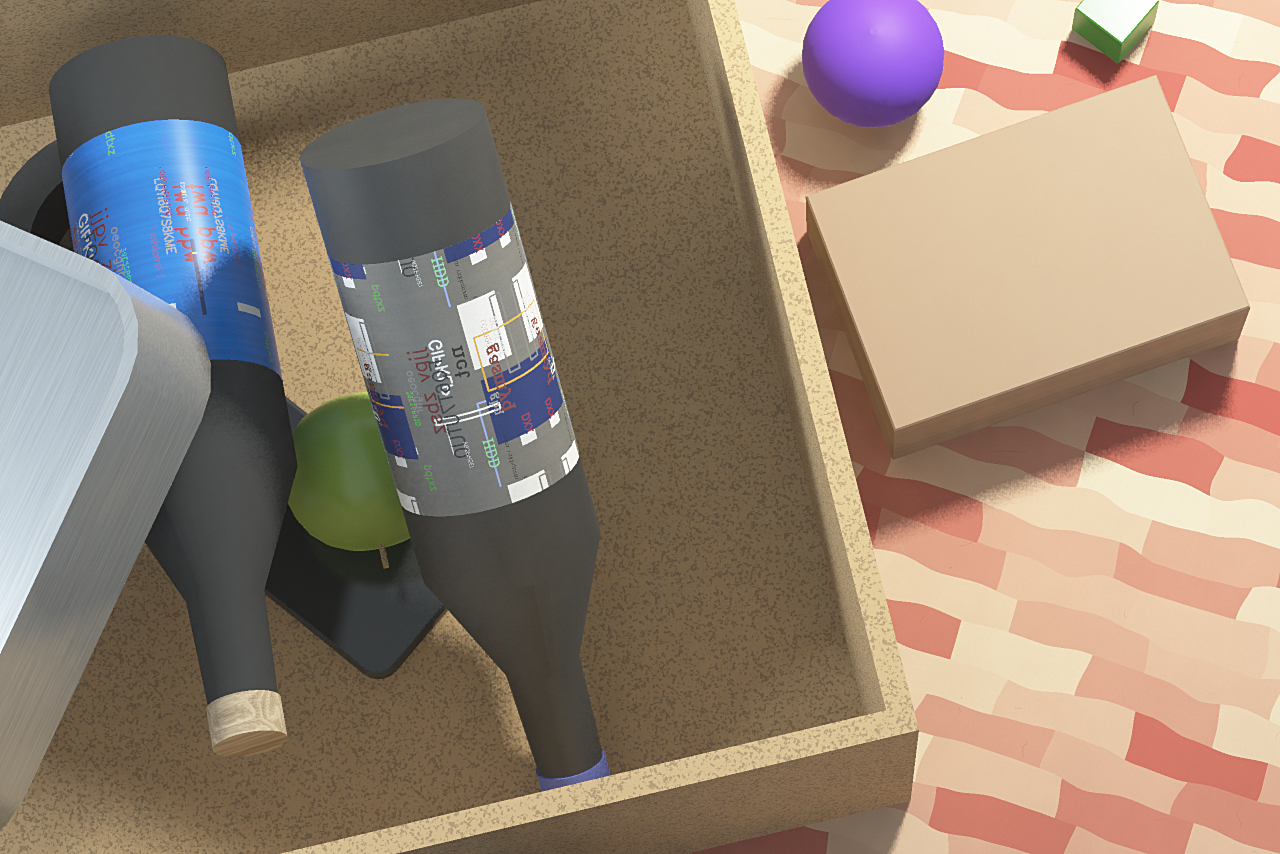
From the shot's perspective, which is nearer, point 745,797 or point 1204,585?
point 745,797

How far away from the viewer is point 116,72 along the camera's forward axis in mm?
1615

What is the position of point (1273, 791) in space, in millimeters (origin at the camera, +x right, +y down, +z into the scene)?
(268, 154, 1644)

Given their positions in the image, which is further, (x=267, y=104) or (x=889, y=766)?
(x=267, y=104)

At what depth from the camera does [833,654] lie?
5.462 ft

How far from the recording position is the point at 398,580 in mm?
1674

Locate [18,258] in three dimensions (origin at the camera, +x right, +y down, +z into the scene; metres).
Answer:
(-0.255, -0.069, 1.595)

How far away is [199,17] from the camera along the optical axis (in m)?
1.675

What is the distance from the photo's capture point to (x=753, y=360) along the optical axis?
170.0 cm

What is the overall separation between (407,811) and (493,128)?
1.011 ft

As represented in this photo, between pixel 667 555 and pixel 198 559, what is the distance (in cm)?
22.6

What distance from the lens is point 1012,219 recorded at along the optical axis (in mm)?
1660

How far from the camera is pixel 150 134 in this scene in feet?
5.261

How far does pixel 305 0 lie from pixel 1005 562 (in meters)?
0.388

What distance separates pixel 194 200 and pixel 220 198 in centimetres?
1.3

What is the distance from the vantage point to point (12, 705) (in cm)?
150.6

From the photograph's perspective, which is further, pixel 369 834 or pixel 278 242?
pixel 278 242
